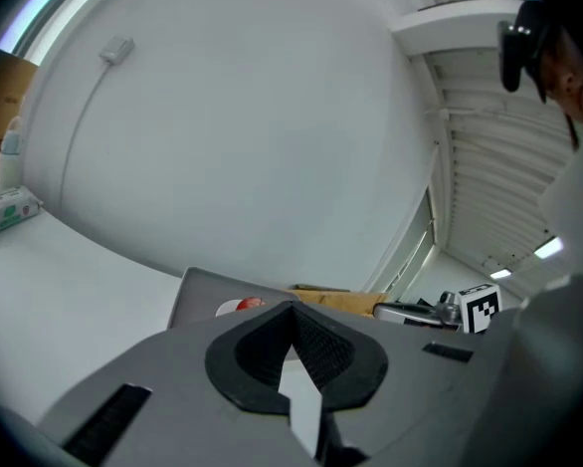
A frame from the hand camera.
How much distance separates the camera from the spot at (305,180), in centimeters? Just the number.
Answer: 56.5
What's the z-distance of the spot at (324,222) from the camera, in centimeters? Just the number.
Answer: 70.4
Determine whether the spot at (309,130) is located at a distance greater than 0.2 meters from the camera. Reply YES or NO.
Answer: YES
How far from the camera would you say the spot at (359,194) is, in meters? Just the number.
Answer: 0.745
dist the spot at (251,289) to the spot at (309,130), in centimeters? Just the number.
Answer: 58.8
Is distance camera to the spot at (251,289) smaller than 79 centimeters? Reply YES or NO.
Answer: YES
